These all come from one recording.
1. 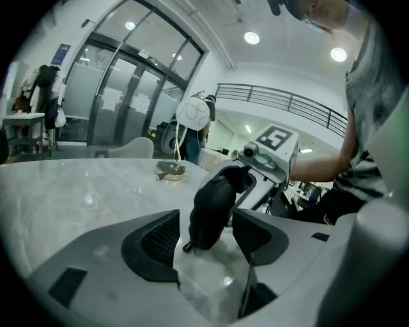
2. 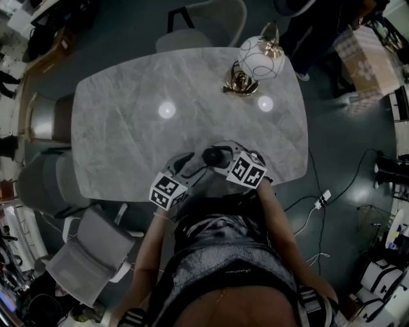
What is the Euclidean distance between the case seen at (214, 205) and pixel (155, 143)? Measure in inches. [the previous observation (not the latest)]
Roughly 107.1 in.

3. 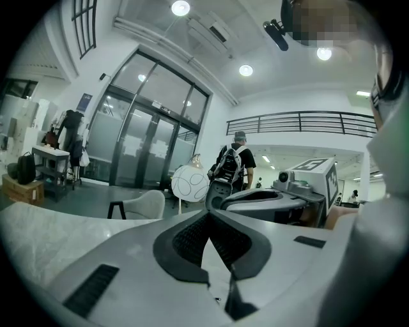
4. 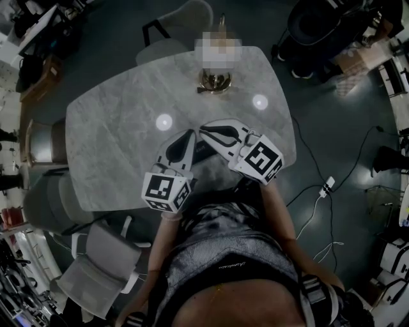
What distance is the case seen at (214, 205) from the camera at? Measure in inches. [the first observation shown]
Roughly 4.5 in.

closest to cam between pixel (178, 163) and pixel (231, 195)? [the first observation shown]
Pixel (231, 195).

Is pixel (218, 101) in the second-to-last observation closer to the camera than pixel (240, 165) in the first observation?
No.

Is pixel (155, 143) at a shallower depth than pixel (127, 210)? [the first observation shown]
No.

